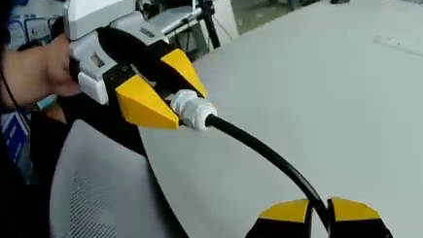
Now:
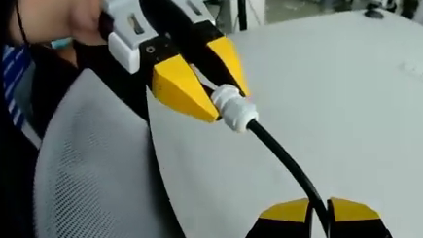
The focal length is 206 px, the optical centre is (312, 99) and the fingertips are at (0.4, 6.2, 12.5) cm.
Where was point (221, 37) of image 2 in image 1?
[173, 50]
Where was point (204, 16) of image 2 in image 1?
[157, 36]
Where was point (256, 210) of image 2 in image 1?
[257, 210]
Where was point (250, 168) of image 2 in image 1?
[243, 172]
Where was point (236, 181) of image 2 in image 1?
[233, 187]
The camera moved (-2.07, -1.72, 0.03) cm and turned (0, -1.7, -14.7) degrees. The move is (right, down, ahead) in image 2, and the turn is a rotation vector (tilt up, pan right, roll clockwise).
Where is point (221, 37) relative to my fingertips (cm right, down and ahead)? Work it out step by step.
In image 1: (173, 50)
Lens distortion: too large to triangulate
Depth: about 13.2 cm
Right of the camera: about -6.5 cm
Down from the camera: about -4.4 cm
Offset = (right, down, depth) - fingertips = (-6.5, -4.4, 13.2) - (0.4, 6.2, 12.5) = (-6.9, -10.6, 0.7) cm
Is that point where the fingertips would close? no
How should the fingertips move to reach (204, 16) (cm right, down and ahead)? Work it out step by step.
In image 1: (157, 36)
Lens distortion: too large to triangulate
Depth: about 13.5 cm
Right of the camera: about -8.4 cm
Down from the camera: about -6.5 cm
Offset = (right, down, depth) - fingertips = (-8.4, -6.5, 13.5) - (0.4, 6.2, 12.5) = (-8.8, -12.7, 1.0) cm
Is that point where the fingertips would close? no
